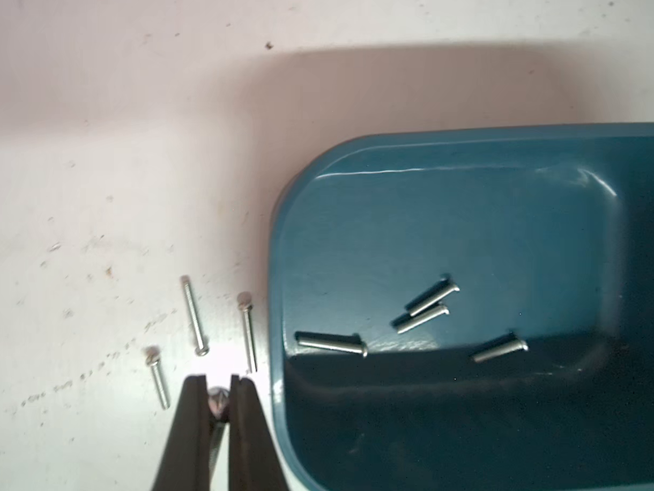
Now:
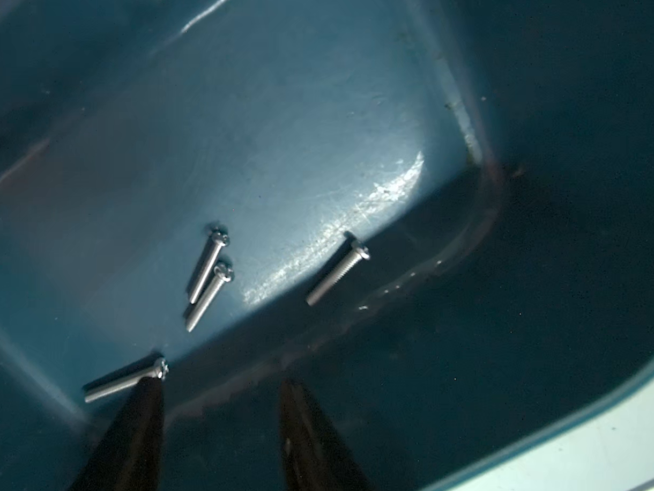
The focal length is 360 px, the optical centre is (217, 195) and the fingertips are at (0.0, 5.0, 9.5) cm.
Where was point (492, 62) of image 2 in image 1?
[639, 279]
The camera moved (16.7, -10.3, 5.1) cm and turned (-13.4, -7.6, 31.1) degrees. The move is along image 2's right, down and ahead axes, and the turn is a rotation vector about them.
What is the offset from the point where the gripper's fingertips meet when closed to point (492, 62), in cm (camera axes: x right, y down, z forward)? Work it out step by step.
In image 1: (639, 279)
Lens distortion: small
Without the rotation = (639, 279) rotated by (13.4, 7.6, -31.1) degrees = (755, -97)
Disparity in x = 755 − 492 = 263 px
Pixels from centre = 755 − 217 = 538 px
Depth = (focal length × move right − pixels from centre × move ahead) ÷ disparity = (360 × 16.7 − 538 × 5.1) ÷ 263 = (6012 − 2743.8) ÷ 263 = 3268.2 ÷ 263 = 12.4 cm
Right of the camera ≈ 9.5 cm
Down from the camera ≈ -4.3 cm
From the fingertips = (right, down, depth) − fingertips = (9.5, -4.3, 12.4) − (0.0, 5.0, 9.5) = (9.5, -9.3, 2.9) cm
Would the fingertips close on that exact spot? no
